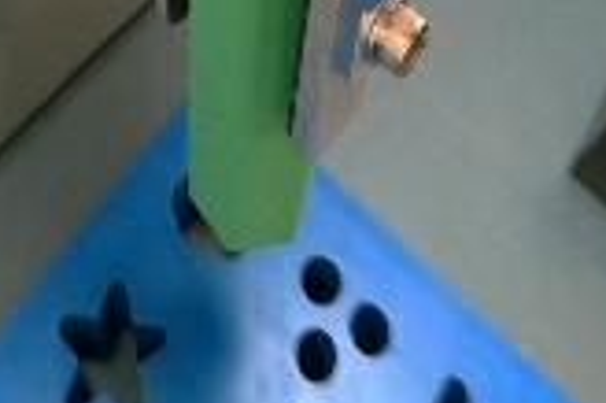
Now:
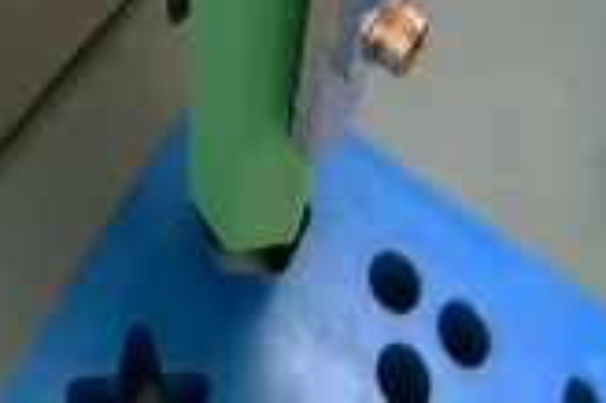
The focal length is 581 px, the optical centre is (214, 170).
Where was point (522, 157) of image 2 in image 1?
[465, 191]
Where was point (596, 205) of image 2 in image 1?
[523, 242]
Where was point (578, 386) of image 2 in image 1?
[456, 384]
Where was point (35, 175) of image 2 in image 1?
[54, 149]
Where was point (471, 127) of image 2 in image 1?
[424, 159]
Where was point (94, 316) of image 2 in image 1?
[85, 271]
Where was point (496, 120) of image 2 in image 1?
[448, 155]
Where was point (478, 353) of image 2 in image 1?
[378, 345]
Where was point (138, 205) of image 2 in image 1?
[128, 190]
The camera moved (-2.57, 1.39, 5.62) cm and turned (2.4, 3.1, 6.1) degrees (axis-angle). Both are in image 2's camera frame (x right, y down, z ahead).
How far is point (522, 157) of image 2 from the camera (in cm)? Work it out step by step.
In image 1: (465, 191)
Lens distortion: small
Corrected for the turn = (465, 191) rotated by (-2.4, -3.1, -6.1) degrees = (431, 190)
Parallax in x = 431 - 522 = -91 px
Pixels from centre = 431 - 214 = 217 px
Depth = (focal length * move right - pixels from centre * move ahead) / parallax = (581 * (-2.57) - 217 * 5.62) / (-91) = (-1493.17 - 1219.54) / (-91) = -2712.71 / (-91) = 29.8 cm
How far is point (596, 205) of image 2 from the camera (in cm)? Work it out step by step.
In image 1: (523, 242)
Lens distortion: small, but non-square pixels can throw off triangulation
Estimated depth ≈ 28.4 cm
